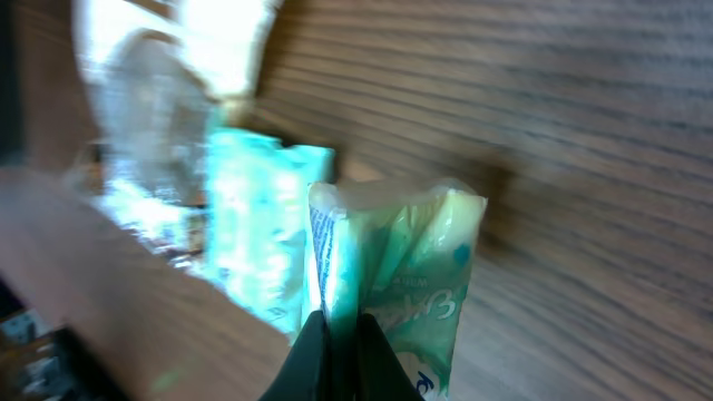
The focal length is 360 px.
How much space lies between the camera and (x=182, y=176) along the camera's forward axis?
21.2 centimetres

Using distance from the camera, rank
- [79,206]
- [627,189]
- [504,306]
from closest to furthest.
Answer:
[627,189]
[504,306]
[79,206]

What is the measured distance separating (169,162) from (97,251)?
230 mm

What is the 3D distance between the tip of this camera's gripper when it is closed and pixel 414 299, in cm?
1.9

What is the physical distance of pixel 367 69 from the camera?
0.548ft

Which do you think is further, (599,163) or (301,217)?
(301,217)

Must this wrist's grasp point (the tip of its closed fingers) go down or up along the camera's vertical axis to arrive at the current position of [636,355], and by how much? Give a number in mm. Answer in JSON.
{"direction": "down", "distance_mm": 24}

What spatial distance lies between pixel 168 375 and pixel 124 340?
0.079 metres

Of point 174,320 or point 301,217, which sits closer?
point 301,217

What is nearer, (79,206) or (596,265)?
(596,265)

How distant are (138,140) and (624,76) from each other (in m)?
0.234

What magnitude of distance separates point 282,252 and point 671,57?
6.79 inches

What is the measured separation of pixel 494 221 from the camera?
0.151 metres

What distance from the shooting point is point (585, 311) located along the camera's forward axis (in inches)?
5.50

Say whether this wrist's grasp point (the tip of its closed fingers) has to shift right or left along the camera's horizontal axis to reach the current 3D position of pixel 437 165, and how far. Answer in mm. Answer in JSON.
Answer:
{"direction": "right", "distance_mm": 37}

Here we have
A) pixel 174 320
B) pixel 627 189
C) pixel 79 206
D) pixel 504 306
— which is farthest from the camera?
pixel 79 206

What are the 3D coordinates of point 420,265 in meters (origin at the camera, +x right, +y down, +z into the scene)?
(0.018, 0.018, 0.096)

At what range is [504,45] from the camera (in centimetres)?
13.6

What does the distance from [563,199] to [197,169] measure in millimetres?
187

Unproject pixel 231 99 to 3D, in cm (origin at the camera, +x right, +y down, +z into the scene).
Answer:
(-6.7, -5.4, 19.7)

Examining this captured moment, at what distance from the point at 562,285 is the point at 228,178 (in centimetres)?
16.4

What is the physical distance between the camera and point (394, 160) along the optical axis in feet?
0.554

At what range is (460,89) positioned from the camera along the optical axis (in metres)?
0.147

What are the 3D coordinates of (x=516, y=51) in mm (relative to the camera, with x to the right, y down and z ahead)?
(61, -55, 134)

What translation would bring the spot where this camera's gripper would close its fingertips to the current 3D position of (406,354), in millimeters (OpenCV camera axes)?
(14, 7, 3)

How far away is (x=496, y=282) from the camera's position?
15.6 cm

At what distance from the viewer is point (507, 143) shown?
0.142m
